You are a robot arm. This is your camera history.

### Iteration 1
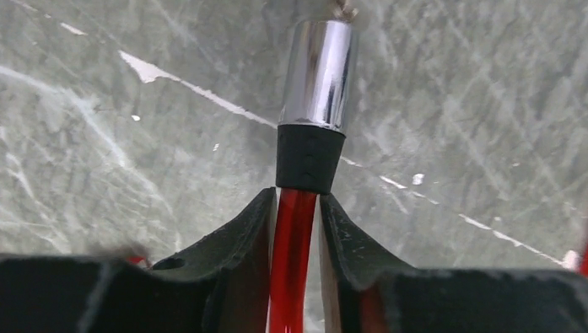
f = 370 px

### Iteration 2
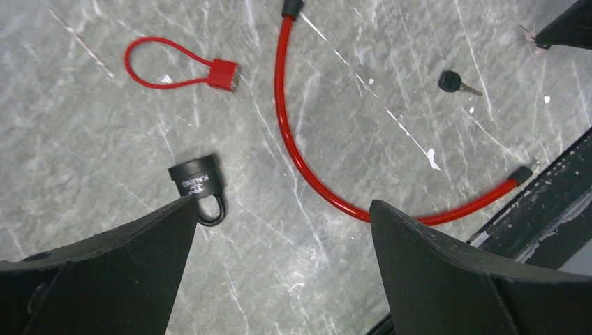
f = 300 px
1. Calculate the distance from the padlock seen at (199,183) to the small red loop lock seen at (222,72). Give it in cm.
approx 13.6 centimetres
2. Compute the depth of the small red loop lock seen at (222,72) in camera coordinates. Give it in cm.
The depth is 36.0 centimetres.
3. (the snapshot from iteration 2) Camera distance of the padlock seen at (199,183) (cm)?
Around 36.5 centimetres.
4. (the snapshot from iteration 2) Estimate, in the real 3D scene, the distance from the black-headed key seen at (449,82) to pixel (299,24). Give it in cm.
I'd say 20.9 centimetres.
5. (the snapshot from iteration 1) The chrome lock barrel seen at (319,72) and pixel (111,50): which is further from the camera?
Pixel (111,50) is more distant.
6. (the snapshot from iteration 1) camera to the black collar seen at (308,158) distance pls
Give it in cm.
The camera is 12.3 centimetres from the black collar seen at (308,158).
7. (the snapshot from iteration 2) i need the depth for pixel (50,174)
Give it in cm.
It's roughly 37.9 centimetres from the lens.
